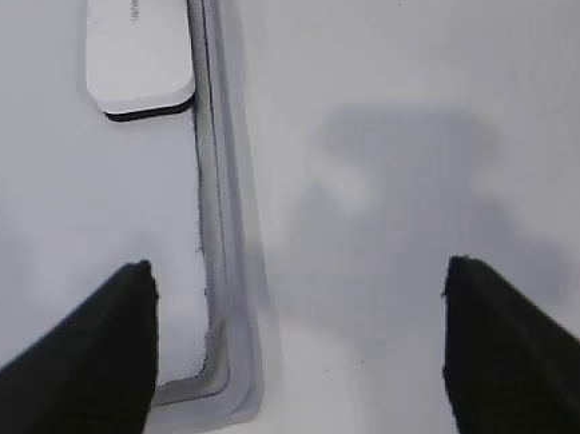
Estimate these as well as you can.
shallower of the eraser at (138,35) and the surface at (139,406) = the surface at (139,406)
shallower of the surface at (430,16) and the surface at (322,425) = the surface at (322,425)
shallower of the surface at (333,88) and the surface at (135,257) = the surface at (135,257)
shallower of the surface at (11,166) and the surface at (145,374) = the surface at (145,374)
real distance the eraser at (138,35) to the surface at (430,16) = 19 centimetres
